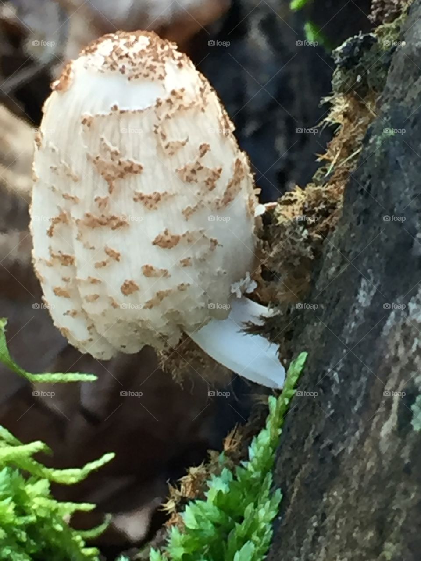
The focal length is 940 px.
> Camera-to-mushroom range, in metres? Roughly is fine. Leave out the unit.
0.08
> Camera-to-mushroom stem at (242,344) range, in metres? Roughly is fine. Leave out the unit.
0.09
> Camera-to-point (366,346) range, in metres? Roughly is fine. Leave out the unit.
0.07
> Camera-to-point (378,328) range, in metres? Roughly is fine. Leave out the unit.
0.07
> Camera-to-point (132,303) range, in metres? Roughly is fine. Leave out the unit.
0.08
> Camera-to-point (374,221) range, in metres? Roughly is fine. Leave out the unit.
0.07
